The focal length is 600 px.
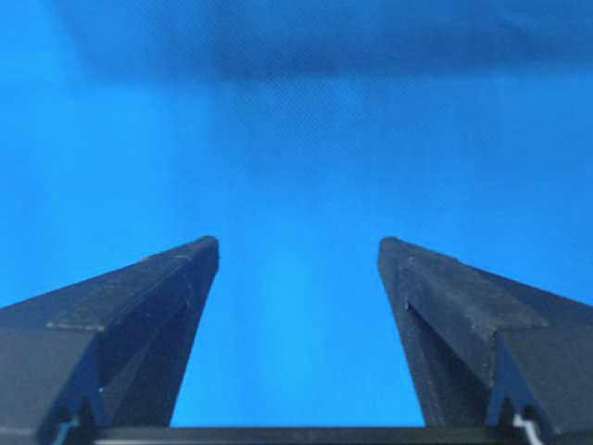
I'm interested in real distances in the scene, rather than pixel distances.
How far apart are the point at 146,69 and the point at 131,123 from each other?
0.070 feet

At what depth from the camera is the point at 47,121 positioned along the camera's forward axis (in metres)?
0.231

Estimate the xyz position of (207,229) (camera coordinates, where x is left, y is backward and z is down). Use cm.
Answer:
(3.4, -23.9, -0.1)

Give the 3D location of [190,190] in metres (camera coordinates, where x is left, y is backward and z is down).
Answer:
(0.040, -0.236, -0.016)

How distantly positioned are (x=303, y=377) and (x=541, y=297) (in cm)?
16.3

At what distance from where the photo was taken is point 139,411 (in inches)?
4.54

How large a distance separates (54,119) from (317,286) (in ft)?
0.398

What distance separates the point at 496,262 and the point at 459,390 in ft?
0.440

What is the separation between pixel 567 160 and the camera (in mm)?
233

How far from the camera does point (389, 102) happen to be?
0.229 m

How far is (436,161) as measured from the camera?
233 millimetres

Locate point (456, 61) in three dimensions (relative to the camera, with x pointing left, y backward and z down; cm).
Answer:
(-6.1, -22.6, -6.4)

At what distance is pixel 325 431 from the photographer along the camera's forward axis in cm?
7.6

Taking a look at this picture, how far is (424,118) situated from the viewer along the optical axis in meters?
0.230

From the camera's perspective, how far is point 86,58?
0.226 meters

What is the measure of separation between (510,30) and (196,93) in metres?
0.119

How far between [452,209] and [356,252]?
4.1cm

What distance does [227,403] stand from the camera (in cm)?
25.1
